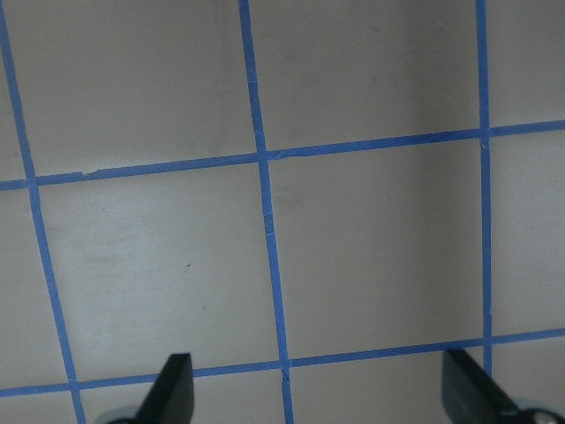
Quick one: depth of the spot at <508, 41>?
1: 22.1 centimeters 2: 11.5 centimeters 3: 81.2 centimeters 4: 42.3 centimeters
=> 4
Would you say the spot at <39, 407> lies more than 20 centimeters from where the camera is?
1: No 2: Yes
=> 2
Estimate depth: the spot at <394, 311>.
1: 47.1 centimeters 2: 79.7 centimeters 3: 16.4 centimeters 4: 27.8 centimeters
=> 1
